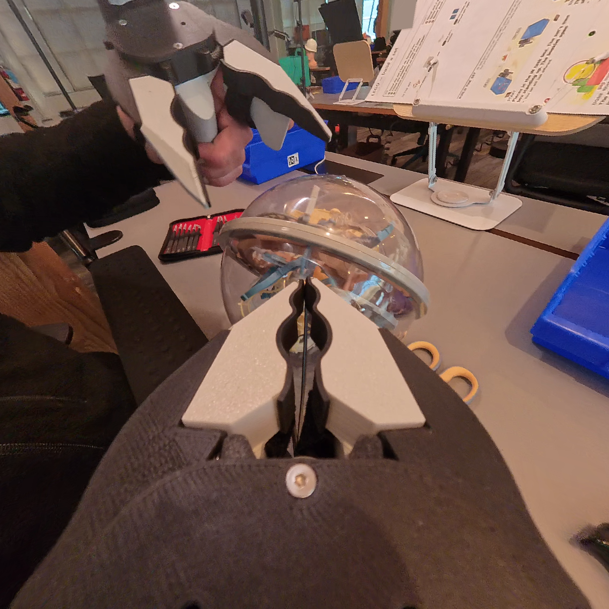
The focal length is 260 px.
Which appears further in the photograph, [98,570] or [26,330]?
[26,330]

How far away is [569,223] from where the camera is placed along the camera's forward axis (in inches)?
18.15

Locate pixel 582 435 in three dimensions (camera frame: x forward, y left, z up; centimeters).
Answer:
(23.4, -25.4, -12.0)

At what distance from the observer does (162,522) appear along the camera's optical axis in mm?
44

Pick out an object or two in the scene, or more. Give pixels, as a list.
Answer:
- clear plastic maze globe (324, 253)

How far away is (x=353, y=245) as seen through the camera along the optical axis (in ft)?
0.53

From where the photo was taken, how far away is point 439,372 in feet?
0.95

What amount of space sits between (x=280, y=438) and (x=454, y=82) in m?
0.63

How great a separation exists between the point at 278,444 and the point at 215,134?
29.1 centimetres

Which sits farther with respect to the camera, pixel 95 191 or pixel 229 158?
pixel 95 191

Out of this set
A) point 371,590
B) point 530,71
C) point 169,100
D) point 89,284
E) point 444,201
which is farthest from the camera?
point 89,284

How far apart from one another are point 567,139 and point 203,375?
1.64 m

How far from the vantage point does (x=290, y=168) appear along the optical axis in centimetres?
78.2

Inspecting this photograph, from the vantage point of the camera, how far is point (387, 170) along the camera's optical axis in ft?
2.37

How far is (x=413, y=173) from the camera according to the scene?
2.258 ft

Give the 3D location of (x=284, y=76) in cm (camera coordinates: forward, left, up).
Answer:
(18.6, 1.4, 16.6)

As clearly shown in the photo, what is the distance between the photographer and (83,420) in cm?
22.0

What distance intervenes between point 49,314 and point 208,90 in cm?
85.7
